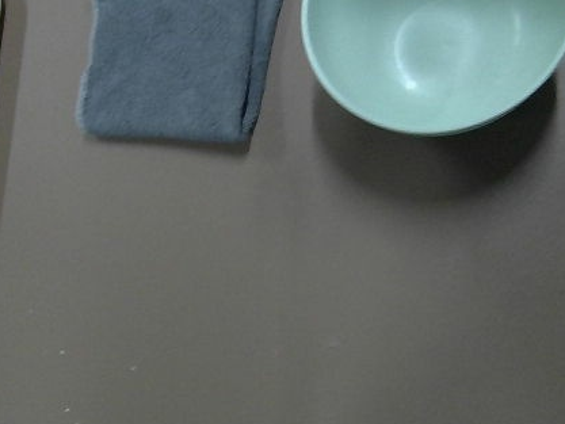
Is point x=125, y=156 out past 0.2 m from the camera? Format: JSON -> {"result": true}
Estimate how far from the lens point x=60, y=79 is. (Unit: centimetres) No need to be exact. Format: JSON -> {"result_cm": 44}
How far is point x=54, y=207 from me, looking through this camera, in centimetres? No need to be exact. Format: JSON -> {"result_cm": 43}
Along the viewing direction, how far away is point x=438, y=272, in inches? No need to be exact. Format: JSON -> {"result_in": 13}
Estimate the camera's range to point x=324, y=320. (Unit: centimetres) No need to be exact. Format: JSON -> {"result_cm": 36}
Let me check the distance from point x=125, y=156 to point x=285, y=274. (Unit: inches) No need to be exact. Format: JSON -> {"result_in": 5}
